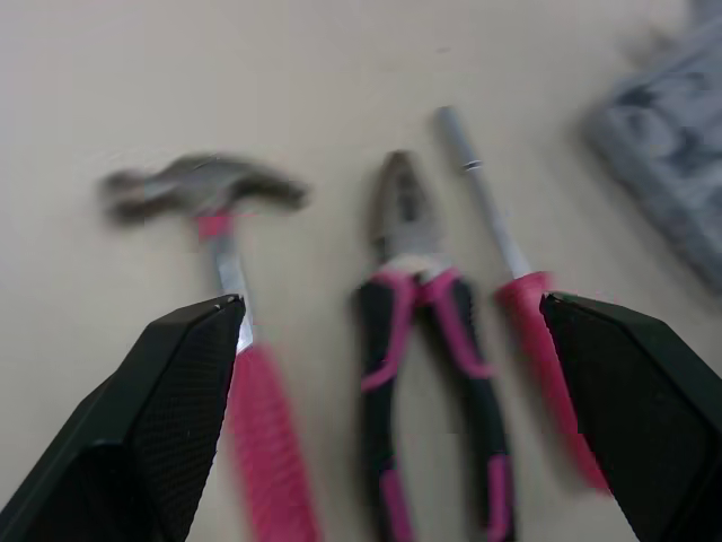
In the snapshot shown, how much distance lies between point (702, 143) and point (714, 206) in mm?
35

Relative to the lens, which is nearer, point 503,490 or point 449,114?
point 503,490

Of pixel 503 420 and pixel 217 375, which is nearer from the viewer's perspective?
pixel 217 375

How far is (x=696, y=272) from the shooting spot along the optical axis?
215 mm

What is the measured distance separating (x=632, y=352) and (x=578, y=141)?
0.202m

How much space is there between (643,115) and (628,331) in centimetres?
20.7

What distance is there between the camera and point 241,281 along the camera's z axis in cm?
17.4

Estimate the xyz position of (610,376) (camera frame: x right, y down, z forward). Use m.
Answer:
(0.043, 0.018, 0.074)

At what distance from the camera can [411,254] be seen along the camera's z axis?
0.597ft

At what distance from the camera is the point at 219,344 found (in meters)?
0.086

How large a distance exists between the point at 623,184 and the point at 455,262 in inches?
4.27

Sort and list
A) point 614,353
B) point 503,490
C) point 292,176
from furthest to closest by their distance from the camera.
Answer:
point 292,176 → point 503,490 → point 614,353

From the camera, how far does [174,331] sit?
72 mm

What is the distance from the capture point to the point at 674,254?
22.1 centimetres

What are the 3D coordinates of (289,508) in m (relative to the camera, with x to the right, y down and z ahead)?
(-0.023, 0.081, 0.150)

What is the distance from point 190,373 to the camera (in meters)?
0.072

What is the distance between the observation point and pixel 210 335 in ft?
0.268

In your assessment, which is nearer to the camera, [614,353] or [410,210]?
[614,353]

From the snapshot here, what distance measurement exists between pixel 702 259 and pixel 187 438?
0.784 ft

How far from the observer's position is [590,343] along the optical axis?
81 millimetres

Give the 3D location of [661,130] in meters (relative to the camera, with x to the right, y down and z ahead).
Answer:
(0.157, -0.073, 0.225)

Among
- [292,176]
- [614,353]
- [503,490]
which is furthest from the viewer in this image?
[292,176]

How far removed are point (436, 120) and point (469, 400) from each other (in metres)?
0.140
